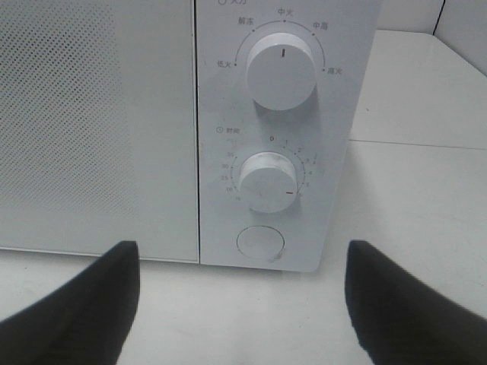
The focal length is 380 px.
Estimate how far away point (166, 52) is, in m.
0.212
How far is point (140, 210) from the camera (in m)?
0.277
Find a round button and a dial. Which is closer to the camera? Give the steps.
Round button: pixel (261, 242), depth ~ 28.7 cm
Dial: pixel (281, 74), depth ~ 19.6 cm
Depths: 19.6 < 28.7
Answer: dial
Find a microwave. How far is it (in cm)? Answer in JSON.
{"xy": [179, 127], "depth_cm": 23.7}
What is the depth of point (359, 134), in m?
0.538
